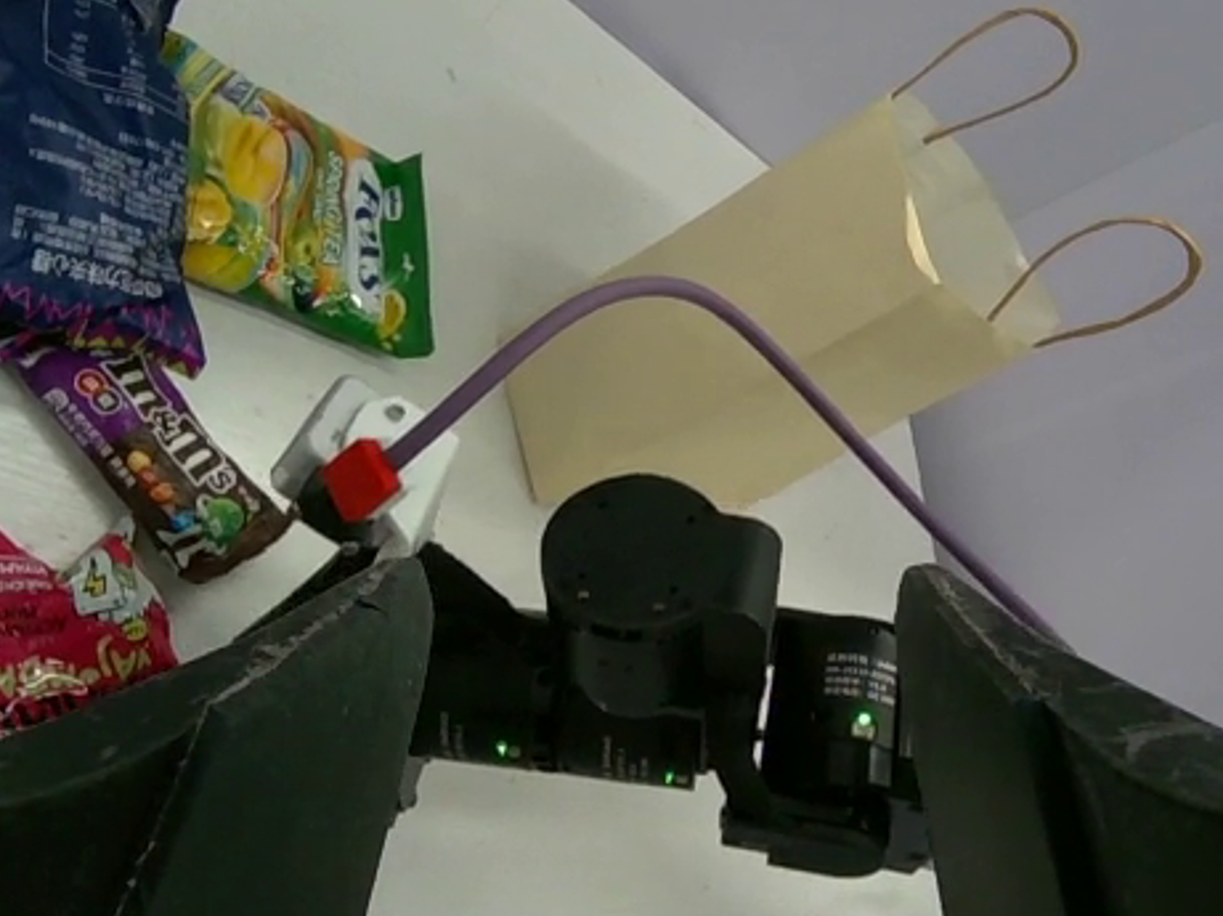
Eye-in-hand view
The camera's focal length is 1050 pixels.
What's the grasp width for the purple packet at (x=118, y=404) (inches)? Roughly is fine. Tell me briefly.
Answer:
I'd say 2 in.
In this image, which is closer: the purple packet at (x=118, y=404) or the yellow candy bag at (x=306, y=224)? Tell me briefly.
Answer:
The purple packet is closest.
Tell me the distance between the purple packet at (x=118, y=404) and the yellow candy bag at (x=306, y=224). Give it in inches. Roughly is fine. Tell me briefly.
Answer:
That's roughly 6 in.
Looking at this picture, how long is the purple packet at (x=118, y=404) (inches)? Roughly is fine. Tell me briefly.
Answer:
close to 4 in
